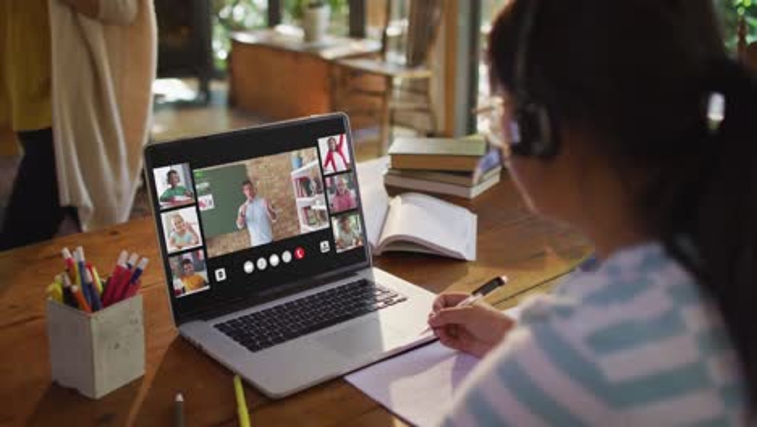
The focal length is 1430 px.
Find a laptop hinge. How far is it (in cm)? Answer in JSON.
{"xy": [267, 296], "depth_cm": 198.0}
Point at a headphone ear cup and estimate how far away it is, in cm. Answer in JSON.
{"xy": [534, 131], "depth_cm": 141.5}
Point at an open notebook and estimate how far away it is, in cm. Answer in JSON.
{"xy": [414, 220], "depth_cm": 222.9}
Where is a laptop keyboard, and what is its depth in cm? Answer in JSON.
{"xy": [308, 314], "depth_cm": 193.2}
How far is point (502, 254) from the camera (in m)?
2.208
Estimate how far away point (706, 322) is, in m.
1.350
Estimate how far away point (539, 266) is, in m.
2.169
